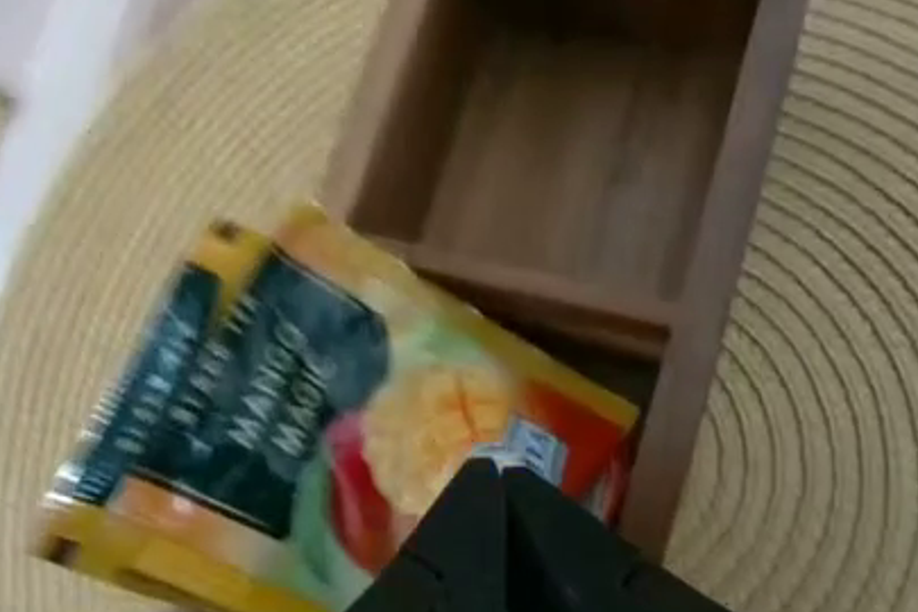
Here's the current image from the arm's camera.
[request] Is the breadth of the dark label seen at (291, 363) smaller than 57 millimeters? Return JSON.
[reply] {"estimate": true}
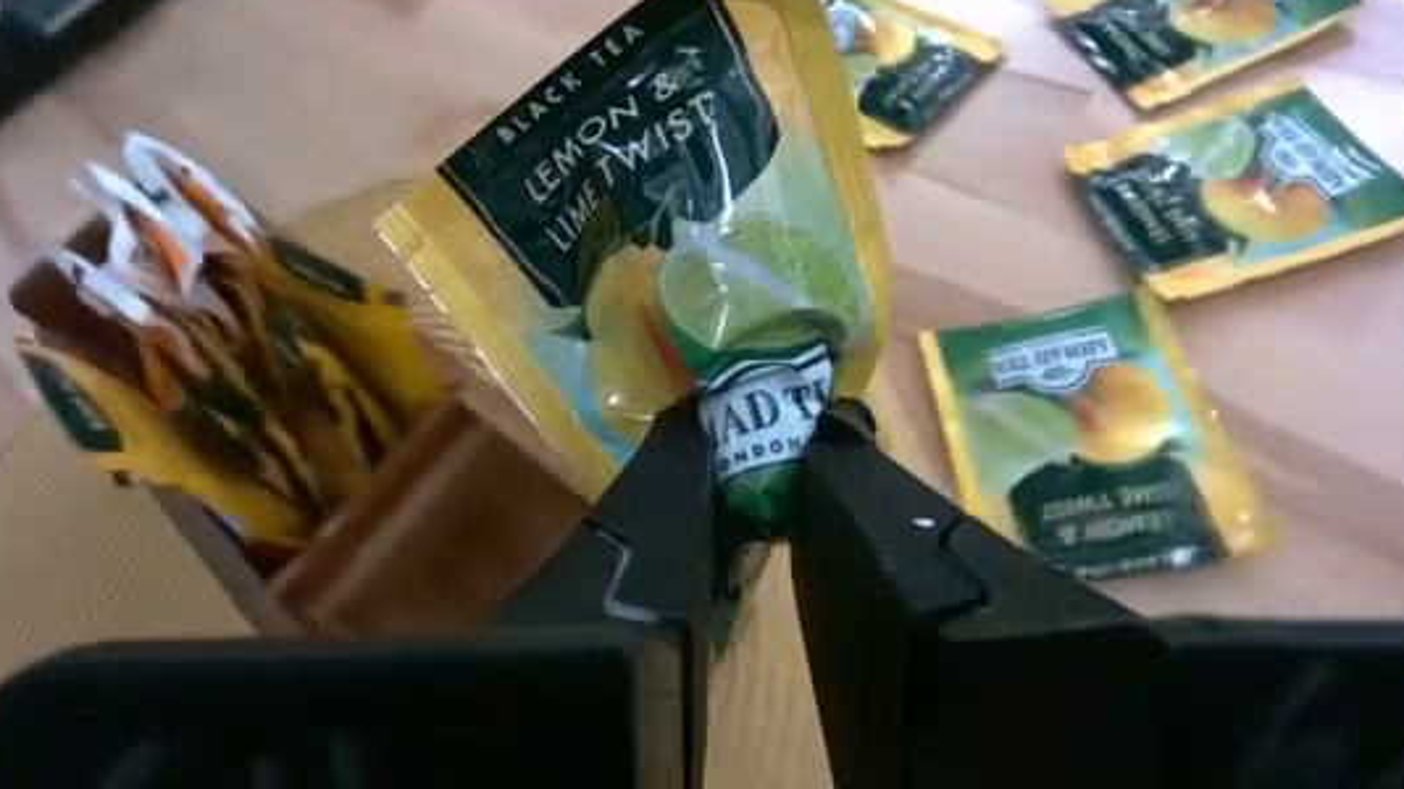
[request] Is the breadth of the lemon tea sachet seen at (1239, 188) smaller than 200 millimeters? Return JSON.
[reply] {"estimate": true}
